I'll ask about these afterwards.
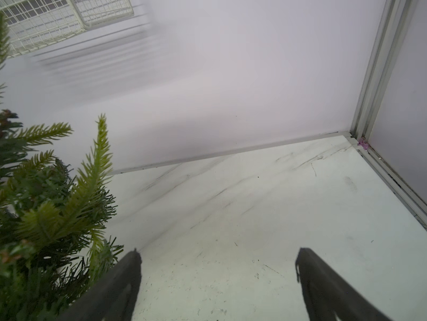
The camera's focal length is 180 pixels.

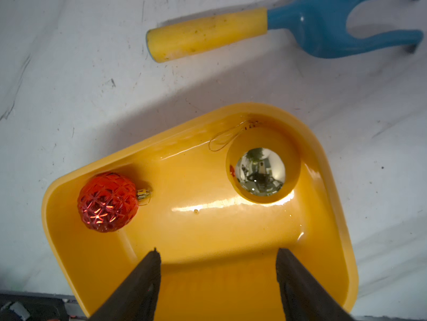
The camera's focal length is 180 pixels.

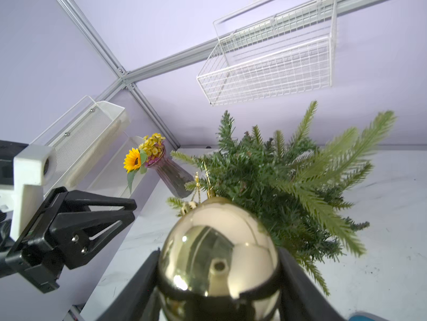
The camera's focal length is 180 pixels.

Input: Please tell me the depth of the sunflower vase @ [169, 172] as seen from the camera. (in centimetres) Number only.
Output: 67.8
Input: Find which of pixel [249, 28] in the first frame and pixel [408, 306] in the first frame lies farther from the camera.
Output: pixel [249, 28] in the first frame
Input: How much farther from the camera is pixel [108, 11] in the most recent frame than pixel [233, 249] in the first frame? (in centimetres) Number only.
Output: 26.5
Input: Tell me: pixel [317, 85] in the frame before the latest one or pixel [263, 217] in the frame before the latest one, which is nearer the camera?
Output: pixel [317, 85] in the frame before the latest one
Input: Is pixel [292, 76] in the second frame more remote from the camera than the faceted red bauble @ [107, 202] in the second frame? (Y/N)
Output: N
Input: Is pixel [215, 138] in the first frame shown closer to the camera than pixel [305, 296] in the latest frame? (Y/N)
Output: N
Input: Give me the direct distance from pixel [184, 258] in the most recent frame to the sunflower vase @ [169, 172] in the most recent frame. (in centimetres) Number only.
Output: 62.5
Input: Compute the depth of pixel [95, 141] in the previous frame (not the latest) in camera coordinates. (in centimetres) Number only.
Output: 21.7
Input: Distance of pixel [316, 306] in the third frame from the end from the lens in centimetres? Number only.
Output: 8.0
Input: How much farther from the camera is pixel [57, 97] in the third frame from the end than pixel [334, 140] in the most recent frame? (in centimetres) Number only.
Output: 25.3
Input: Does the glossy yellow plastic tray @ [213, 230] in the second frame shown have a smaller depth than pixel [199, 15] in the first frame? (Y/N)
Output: Y
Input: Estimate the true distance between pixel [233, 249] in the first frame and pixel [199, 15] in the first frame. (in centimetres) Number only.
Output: 39.8
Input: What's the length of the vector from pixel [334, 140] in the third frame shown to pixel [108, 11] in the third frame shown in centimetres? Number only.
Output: 74.2
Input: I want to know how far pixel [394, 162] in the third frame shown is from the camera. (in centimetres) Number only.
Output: 47.6
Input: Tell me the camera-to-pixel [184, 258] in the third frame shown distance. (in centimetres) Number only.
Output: 7.2
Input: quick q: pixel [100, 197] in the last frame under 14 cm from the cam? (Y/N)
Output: N
